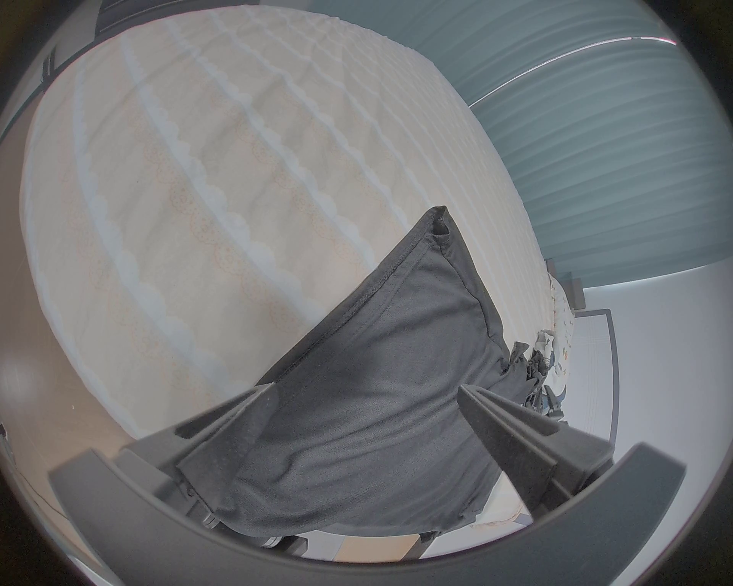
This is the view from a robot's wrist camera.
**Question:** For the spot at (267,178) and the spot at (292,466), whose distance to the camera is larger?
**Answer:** the spot at (267,178)

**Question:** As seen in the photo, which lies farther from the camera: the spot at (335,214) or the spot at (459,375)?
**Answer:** the spot at (459,375)

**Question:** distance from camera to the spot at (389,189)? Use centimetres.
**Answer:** approximately 21.8 cm

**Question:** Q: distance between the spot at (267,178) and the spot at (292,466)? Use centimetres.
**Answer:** approximately 22.4 cm

